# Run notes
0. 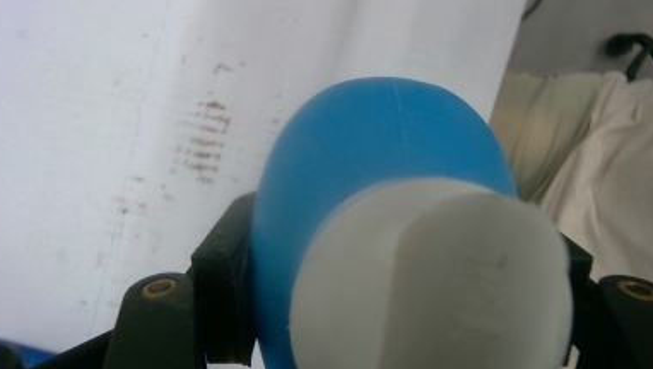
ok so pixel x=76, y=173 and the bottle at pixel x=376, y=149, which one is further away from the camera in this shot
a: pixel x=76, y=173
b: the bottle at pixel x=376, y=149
a
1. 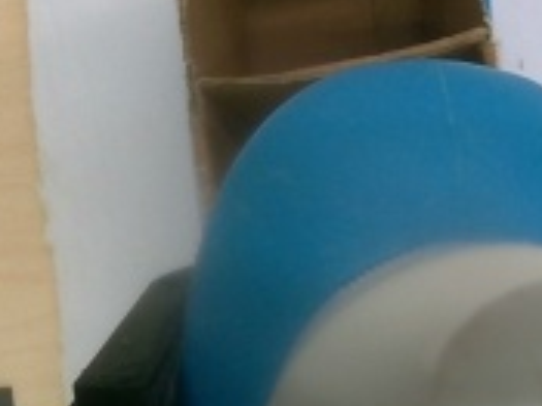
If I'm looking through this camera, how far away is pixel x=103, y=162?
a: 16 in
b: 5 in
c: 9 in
a
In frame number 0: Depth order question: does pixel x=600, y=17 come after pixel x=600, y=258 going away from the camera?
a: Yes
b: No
a
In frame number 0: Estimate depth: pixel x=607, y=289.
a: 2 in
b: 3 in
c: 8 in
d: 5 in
b
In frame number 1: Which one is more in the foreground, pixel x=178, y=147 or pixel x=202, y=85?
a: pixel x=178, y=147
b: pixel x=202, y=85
b
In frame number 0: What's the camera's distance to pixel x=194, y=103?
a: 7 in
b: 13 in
b
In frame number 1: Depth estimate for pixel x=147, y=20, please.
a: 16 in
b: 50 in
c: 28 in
a
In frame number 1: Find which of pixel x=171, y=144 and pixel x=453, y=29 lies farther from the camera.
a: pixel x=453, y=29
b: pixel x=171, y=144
b
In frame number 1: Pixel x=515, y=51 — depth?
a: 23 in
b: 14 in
b
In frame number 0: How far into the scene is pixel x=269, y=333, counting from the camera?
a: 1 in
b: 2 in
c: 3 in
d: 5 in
c
